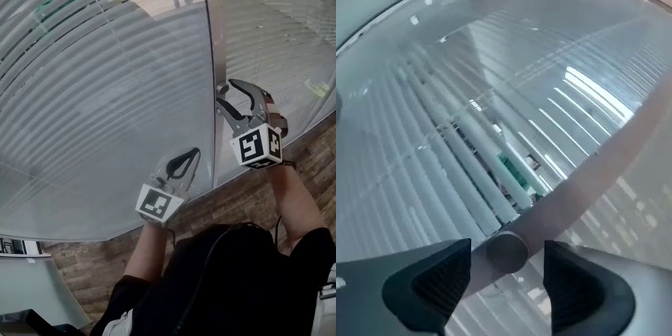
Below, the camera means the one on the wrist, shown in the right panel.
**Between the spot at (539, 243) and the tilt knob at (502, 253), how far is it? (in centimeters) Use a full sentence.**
The straight-line distance between the tilt knob at (502, 253) and the spot at (539, 243) is 2.8 cm.

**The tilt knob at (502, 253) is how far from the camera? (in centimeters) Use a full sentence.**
Seen from the camera, the tilt knob at (502, 253) lies at a depth of 10.1 cm.

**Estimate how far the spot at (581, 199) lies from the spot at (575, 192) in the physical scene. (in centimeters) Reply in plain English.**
Straight-line distance, the spot at (575, 192) to the spot at (581, 199): 0.8 cm.

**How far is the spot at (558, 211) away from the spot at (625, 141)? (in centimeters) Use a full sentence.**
The real-world distance between the spot at (558, 211) and the spot at (625, 141) is approximately 9.4 cm.

